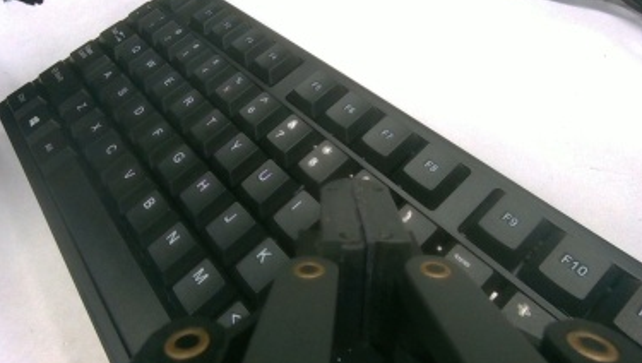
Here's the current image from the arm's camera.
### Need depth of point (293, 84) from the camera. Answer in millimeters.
approximately 156mm

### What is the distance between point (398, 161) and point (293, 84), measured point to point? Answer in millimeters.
approximately 59mm

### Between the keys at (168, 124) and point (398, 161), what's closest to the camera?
point (398, 161)

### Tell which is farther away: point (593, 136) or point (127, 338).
point (593, 136)

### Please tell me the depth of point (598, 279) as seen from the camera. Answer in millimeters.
approximately 94mm

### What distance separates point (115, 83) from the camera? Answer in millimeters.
approximately 177mm

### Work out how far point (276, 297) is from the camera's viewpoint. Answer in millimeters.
approximately 61mm

